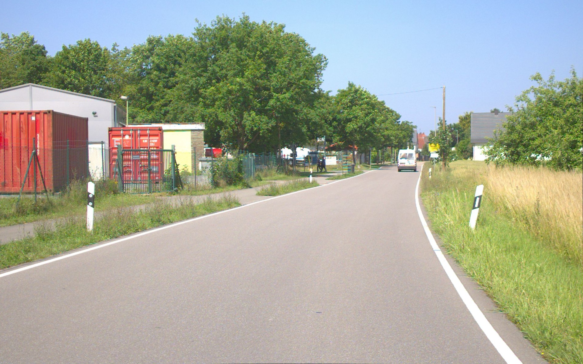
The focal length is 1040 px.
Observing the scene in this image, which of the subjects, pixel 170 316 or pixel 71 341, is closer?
pixel 71 341

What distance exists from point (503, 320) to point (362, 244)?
28.8ft

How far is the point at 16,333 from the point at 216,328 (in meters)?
1.74

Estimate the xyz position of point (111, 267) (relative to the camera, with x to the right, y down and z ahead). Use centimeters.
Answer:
(-248, 123, 1445)

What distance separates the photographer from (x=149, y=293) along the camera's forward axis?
11565 mm

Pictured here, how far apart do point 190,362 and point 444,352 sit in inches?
78.3

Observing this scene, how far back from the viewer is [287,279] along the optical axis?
42.9 ft

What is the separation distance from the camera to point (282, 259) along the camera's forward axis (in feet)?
51.3

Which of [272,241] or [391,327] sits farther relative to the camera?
[272,241]

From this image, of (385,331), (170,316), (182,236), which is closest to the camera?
(385,331)

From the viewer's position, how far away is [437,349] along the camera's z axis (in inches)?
326

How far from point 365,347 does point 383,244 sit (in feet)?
33.7

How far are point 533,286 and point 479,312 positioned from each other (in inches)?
57.3

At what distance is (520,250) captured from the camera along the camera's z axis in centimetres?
1523

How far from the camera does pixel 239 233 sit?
21308 millimetres

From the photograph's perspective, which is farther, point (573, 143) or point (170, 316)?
point (573, 143)

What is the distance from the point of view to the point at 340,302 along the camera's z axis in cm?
1092

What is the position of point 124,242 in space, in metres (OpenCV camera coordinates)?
(-2.98, 1.15, 18.75)

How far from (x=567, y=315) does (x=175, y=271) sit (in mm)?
6021

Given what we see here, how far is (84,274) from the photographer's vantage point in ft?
44.5

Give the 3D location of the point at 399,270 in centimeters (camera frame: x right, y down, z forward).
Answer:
(149, 125, 1417)

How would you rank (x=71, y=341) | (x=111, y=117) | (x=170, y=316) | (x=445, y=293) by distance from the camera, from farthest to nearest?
(x=111, y=117), (x=445, y=293), (x=170, y=316), (x=71, y=341)

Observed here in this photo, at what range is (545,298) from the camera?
10.7 metres
